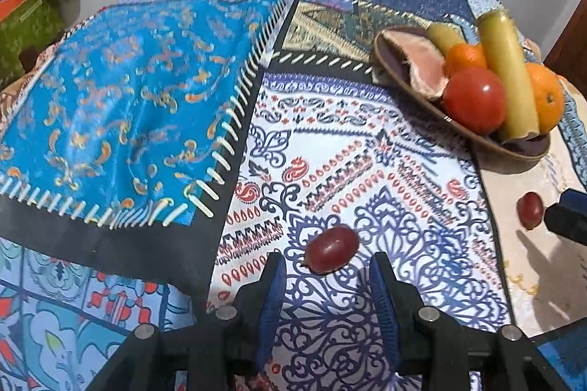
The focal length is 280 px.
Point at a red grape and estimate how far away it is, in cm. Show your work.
Location: (330, 250)
Edges: (306, 265), (356, 234)
Size in pixels = √((356 - 306)² + (265 - 234)²) = 59 px
True size ≈ 2.9 cm
Distance from the camera = focal length · true size / size in pixels = 280 · 2.9 / 59 = 13.8 cm
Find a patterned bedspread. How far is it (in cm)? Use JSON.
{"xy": [216, 120], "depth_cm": 15.6}
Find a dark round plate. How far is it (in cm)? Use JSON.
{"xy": [530, 150], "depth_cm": 18.8}
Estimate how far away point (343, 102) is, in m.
0.190
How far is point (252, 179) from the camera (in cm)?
15.0
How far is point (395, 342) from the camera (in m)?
0.071
